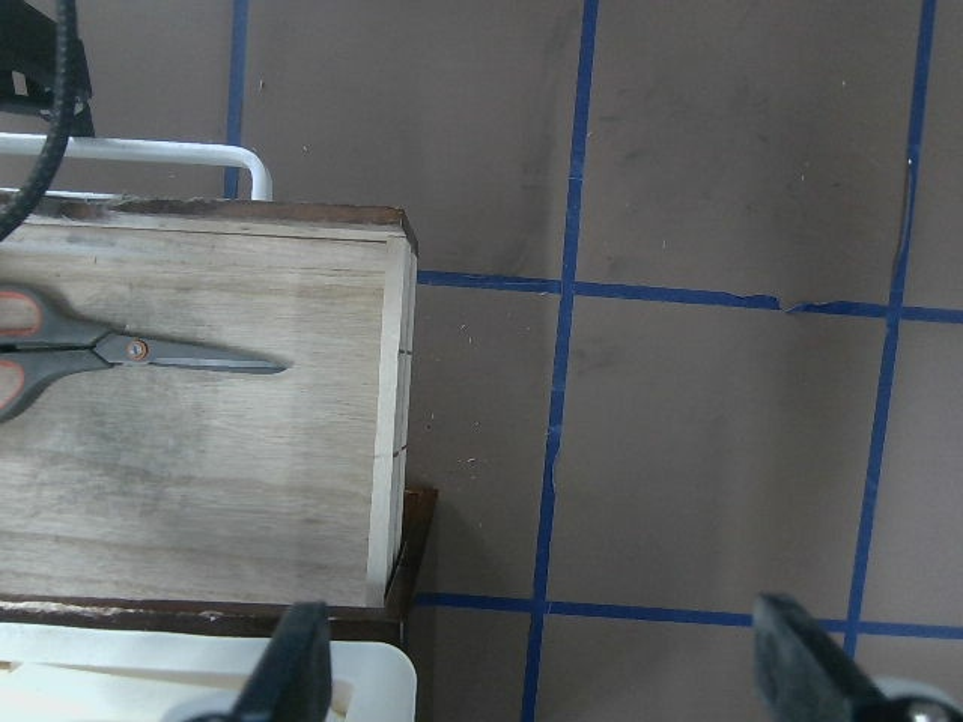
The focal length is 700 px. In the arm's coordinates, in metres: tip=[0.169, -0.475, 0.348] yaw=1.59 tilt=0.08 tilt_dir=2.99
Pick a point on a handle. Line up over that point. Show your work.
Handle: pixel (27, 372)
Where the gripper would land: (499, 430)
Offset right in the image ≈ -0.219 m
Offset up in the image ≈ 0.054 m
Image right, in the arm's axes = (cos(yaw), sin(yaw)) = (cos(1.59), sin(1.59)) = (-0.019, 1.000)
Image up, in the arm's axes = (-sin(yaw), cos(yaw)) = (-1.000, -0.019)
Move = offset right × image right + offset up × image up = -0.219 × (-0.019, 1.000) + 0.054 × (-1.000, -0.019) = (-0.050, -0.220) m
Goal = tip + move = (0.169, -0.475) + (-0.050, -0.220) = (0.119, -0.695) m
Length of the move = √((-0.050)² + (-0.220)²) = 0.226 m
Already lined up (within 0.02 m)? 0.226 ≥ 0.02, so no
